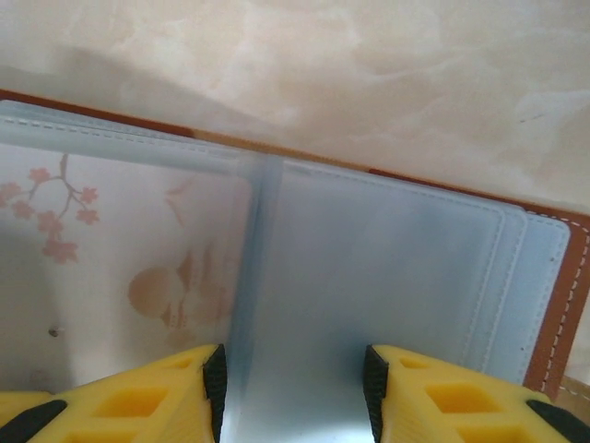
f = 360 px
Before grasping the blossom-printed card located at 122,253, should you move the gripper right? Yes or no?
no
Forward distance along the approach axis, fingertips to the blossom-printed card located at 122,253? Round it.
1 cm
